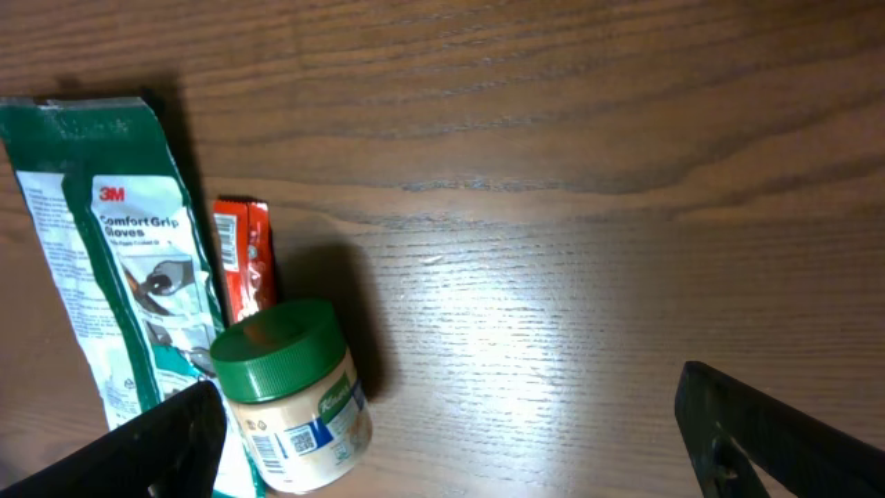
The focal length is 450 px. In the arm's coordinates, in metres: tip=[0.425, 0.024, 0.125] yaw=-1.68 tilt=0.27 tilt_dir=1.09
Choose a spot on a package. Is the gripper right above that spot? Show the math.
Package: pixel (93, 165)
Spot straight below the gripper: (508, 231)
Offset right in the image ≈ -0.236 m
Offset up in the image ≈ 0.025 m
Image right, in the arm's axes = (cos(yaw), sin(yaw)) = (cos(-1.68), sin(-1.68)) = (-0.109, -0.994)
Image up, in the arm's axes = (-sin(yaw), cos(yaw)) = (0.994, -0.109)
Move = offset right * image right + offset up * image up = -0.236 * (-0.109, -0.994) + 0.025 * (0.994, -0.109) = (0.051, 0.232) m
Target = tip + move = (0.425, 0.024) + (0.051, 0.232) = (0.476, 0.256) m
Distance to move = sqrt(0.051^2 + 0.232^2) = 0.238 m
Lined up (within 0.02 m)? 0.238 >= 0.02, so no
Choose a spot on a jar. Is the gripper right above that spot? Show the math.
Jar: pixel (281, 354)
Spot straight below the gripper: (508, 231)
Offset right in the image ≈ -0.098 m
Offset up in the image ≈ -0.052 m
Image right, in the arm's axes = (cos(yaw), sin(yaw)) = (cos(-1.68), sin(-1.68)) = (-0.109, -0.994)
Image up, in the arm's axes = (-sin(yaw), cos(yaw)) = (0.994, -0.109)
Move = offset right * image right + offset up * image up = -0.098 * (-0.109, -0.994) + (-0.052) * (0.994, -0.109) = (-0.041, 0.103) m
Target = tip + move = (0.425, 0.024) + (-0.041, 0.103) = (0.384, 0.127) m
Distance to move = sqrt((-0.041)^2 + 0.103^2) = 0.111 m
Lined up (within 0.02 m)? 0.111 >= 0.02, so no
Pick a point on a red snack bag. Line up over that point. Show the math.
Red snack bag: pixel (241, 215)
Spot straight below the gripper: (508, 231)
Offset right in the image ≈ -0.149 m
Offset up in the image ≈ 0.000 m
Image right, in the arm's axes = (cos(yaw), sin(yaw)) = (cos(-1.68), sin(-1.68)) = (-0.109, -0.994)
Image up, in the arm's axes = (-sin(yaw), cos(yaw)) = (0.994, -0.109)
Move = offset right * image right + offset up * image up = -0.149 * (-0.109, -0.994) + 0.000 * (0.994, -0.109) = (0.016, 0.148) m
Target = tip + move = (0.425, 0.024) + (0.016, 0.148) = (0.441, 0.172) m
Distance to move = sqrt(0.016^2 + 0.148^2) = 0.149 m
Lined up already (within 0.02 m)? 0.149 >= 0.02, so no
